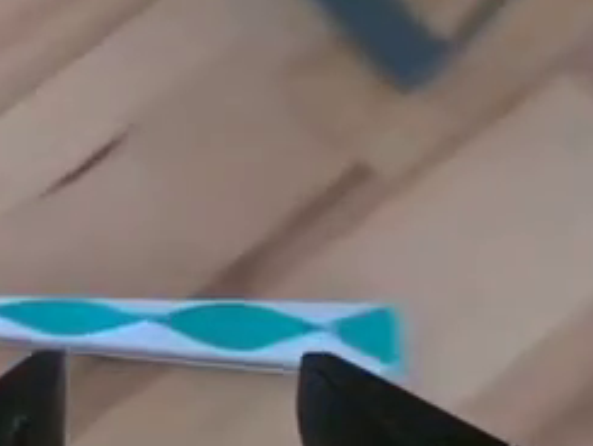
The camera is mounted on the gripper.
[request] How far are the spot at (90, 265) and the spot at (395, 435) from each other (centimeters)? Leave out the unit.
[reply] 10.0
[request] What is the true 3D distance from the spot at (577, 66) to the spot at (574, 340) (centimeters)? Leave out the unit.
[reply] 6.0
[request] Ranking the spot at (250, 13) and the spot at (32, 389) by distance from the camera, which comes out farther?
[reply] spot at (250, 13)
